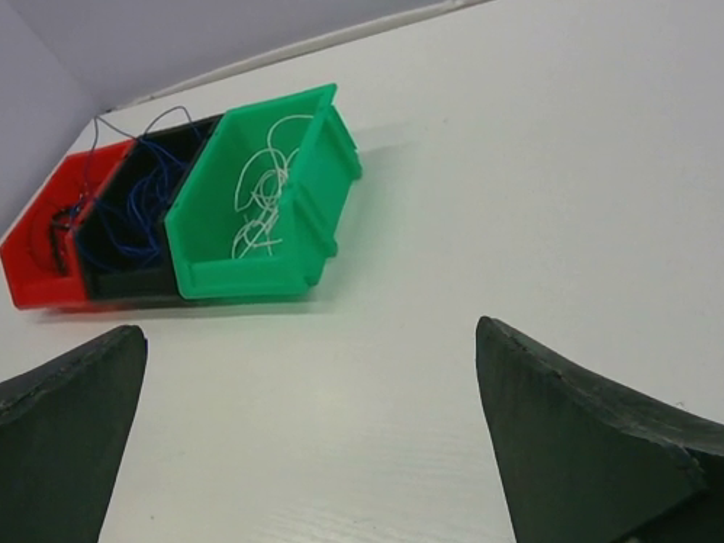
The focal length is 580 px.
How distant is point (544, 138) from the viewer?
1.473ft

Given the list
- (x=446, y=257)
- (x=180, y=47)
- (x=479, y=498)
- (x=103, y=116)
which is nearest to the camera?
(x=479, y=498)

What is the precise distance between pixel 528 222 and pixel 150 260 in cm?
36.0

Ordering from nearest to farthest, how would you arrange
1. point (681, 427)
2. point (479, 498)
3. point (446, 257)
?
1. point (681, 427)
2. point (479, 498)
3. point (446, 257)

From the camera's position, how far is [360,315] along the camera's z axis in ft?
1.355

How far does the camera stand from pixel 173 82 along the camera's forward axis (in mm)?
877

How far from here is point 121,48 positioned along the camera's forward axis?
0.843 meters

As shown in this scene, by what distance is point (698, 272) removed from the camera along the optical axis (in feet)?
1.089

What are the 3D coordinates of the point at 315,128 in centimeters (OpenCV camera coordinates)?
(-3.7, -11.2, 44.8)

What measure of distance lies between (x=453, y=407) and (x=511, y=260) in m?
0.110

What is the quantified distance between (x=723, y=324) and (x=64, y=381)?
1.046 ft

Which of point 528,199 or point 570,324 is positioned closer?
point 570,324

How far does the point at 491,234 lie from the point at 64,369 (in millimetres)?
342

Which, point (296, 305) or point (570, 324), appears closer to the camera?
point (570, 324)

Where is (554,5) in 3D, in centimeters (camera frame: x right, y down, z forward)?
(18.6, -25.8, 55.9)

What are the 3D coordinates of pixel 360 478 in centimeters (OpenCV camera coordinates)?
(-0.1, 12.0, 33.5)

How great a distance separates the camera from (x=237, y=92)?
739mm

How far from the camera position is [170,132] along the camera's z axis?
0.558m

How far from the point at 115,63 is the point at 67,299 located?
19.75 inches

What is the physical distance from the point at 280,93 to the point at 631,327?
0.501 m

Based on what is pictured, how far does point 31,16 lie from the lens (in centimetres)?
82.3

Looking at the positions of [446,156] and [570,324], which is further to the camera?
[446,156]

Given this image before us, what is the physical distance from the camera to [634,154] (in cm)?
40.4
